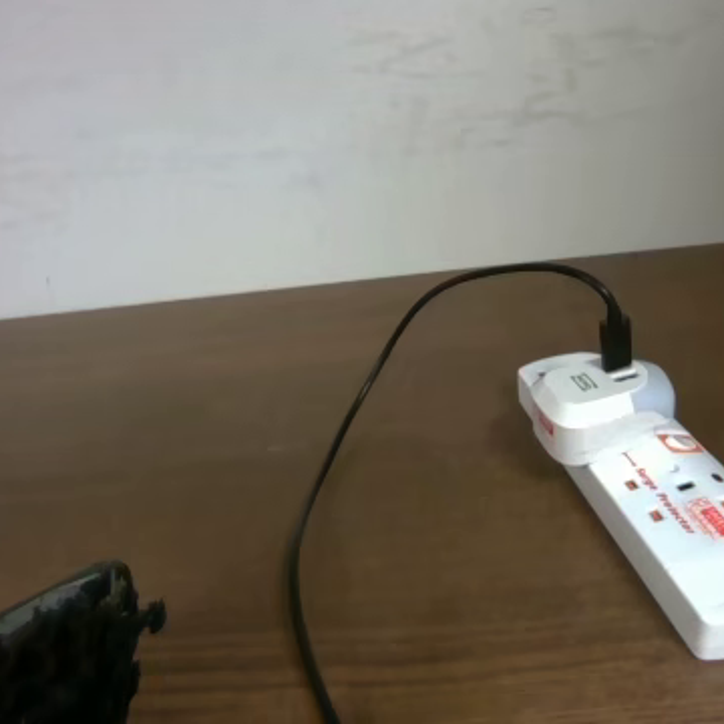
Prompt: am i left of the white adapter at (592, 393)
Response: yes

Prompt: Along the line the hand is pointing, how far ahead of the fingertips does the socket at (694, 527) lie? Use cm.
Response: approximately 15.9 centimeters

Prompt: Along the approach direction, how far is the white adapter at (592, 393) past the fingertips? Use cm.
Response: approximately 22.0 centimeters

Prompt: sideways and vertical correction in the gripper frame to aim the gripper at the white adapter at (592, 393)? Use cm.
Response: right by 6.7 centimeters, down by 7.9 centimeters

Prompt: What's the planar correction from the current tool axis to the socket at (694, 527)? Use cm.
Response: right by 10.5 centimeters, down by 11.5 centimeters

